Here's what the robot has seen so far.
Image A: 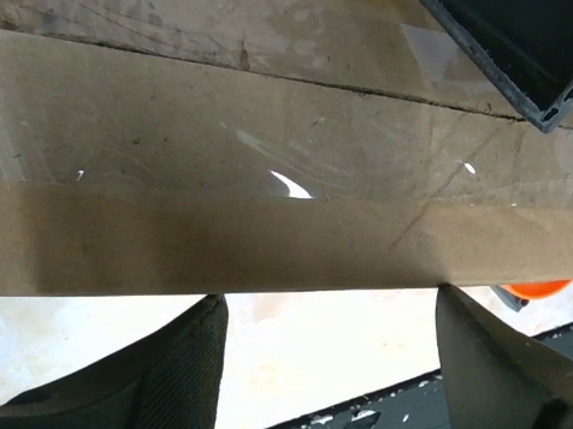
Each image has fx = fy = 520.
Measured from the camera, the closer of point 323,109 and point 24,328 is point 323,109.
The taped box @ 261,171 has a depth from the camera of 119 millimeters.
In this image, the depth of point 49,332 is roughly 248 millimeters.
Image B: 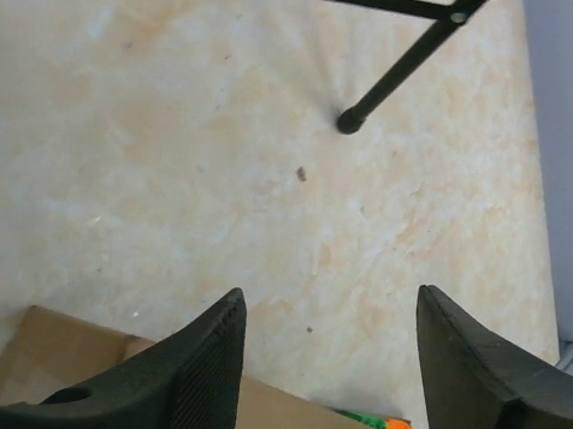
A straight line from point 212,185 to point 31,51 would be 124 millimeters long.
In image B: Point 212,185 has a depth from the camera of 346 millimeters.
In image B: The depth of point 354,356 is 430 millimeters.
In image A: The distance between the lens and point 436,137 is 132 millimeters.
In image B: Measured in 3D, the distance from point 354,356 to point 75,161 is 264 millimeters.
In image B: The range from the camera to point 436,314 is 118 millimeters.
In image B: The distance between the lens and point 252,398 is 217 millimeters.
